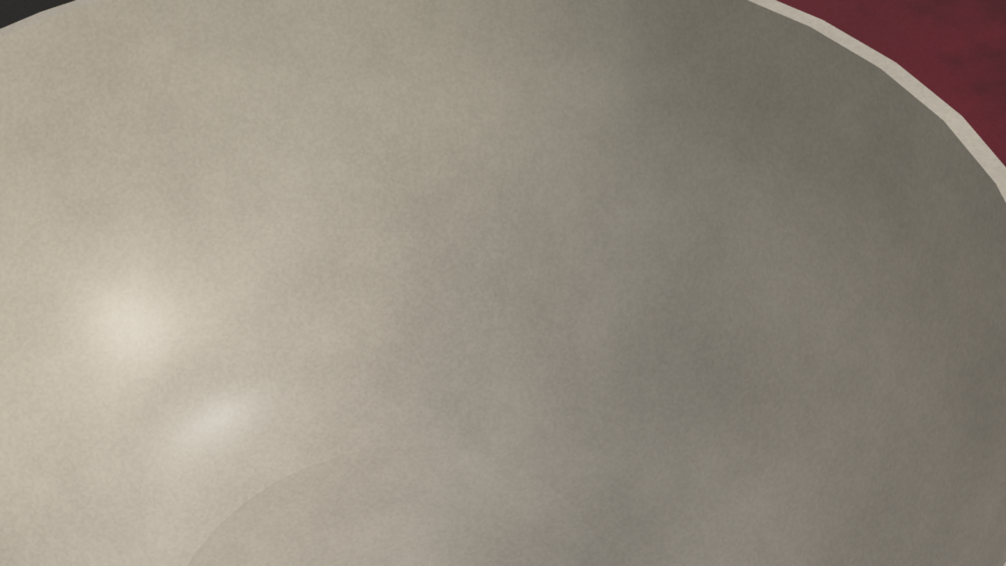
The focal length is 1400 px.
[INFO] larger camera distance the point at (x=315, y=431) or the point at (x=900, y=318): The point at (x=315, y=431).
[INFO] depth reading for the point at (x=13, y=386): 24.7 cm.
[INFO] camera-to-point at (x=545, y=416) distance: 26.3 cm.
[INFO] z offset the point at (x=975, y=34) from the point at (x=247, y=234): 9.6 cm.
[INFO] measured depth of the point at (x=316, y=276): 27.4 cm.
[INFO] real distance the point at (x=316, y=276) to the point at (x=13, y=386): 6.0 cm.
[INFO] Euclidean distance the point at (x=900, y=318) to the point at (x=975, y=34): 18.0 cm.
